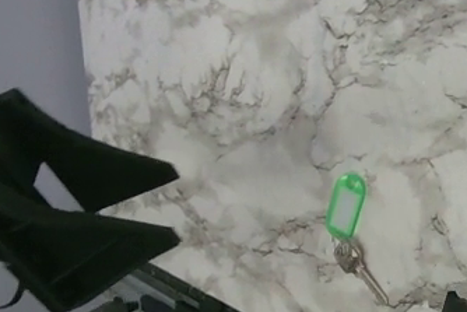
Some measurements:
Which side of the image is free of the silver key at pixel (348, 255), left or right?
left
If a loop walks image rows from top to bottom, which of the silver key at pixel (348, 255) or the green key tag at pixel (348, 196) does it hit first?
the green key tag
